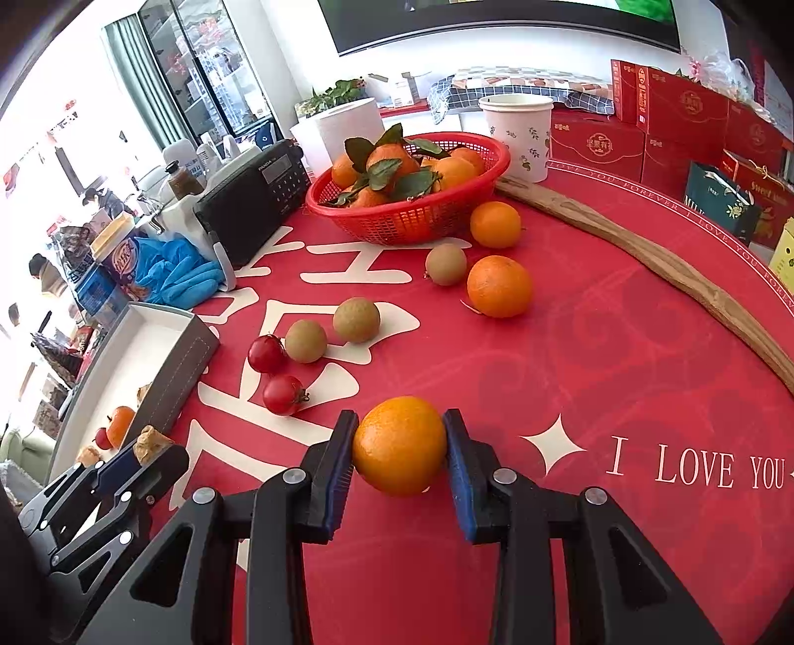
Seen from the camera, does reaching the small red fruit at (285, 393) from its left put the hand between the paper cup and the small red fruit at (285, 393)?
no
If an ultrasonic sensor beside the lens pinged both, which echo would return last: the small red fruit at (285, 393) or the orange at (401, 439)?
the small red fruit
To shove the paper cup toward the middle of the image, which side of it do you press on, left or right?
right
